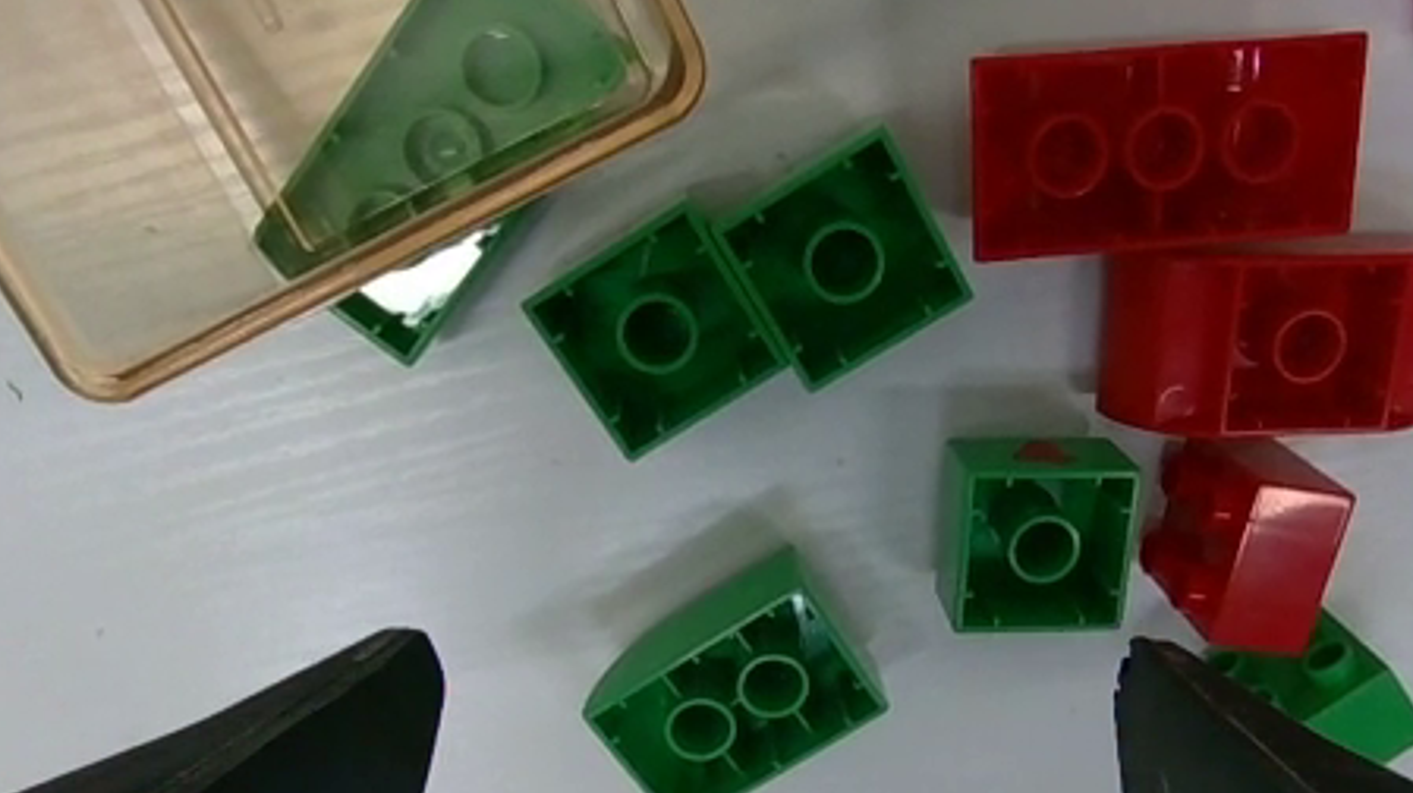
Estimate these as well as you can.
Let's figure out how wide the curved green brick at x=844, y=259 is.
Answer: Around 3.2 cm.
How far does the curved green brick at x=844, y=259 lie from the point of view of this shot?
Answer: Around 20.3 cm.
